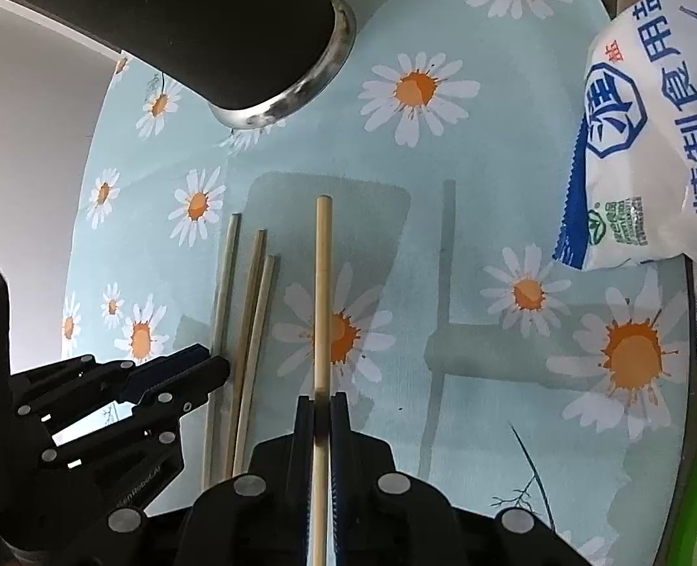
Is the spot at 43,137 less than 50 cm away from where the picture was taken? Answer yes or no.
no
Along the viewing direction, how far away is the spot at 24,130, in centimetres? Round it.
That's 102 cm.
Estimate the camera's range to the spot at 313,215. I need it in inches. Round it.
It's 8 in away.
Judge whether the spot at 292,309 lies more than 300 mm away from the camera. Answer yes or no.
no
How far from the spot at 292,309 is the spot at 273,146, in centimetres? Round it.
Around 10 cm, point to point.
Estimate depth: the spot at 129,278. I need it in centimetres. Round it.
Around 27 cm.
